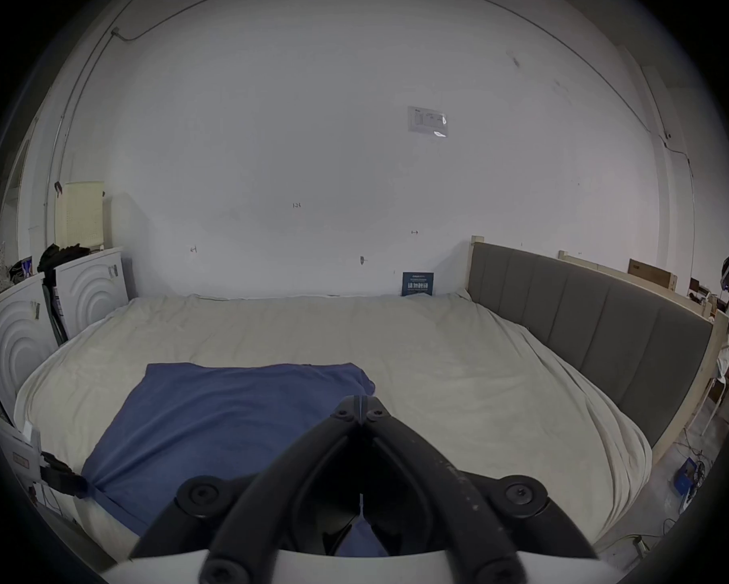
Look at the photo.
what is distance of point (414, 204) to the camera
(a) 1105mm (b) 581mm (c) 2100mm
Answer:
(a) 1105mm
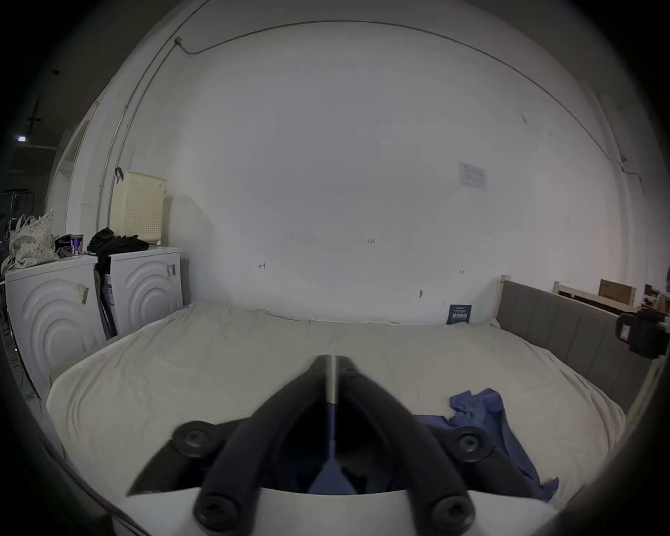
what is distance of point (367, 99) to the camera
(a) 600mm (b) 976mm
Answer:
(b) 976mm
